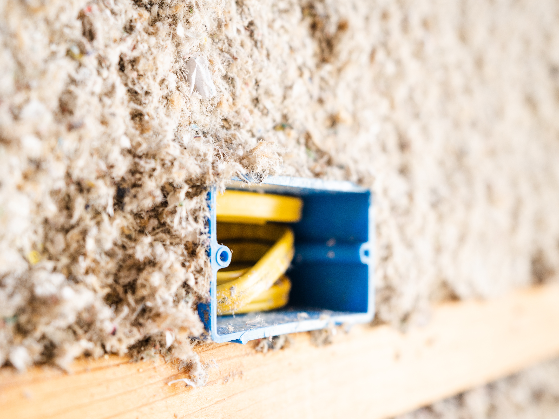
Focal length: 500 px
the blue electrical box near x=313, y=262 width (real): 8.7 cm
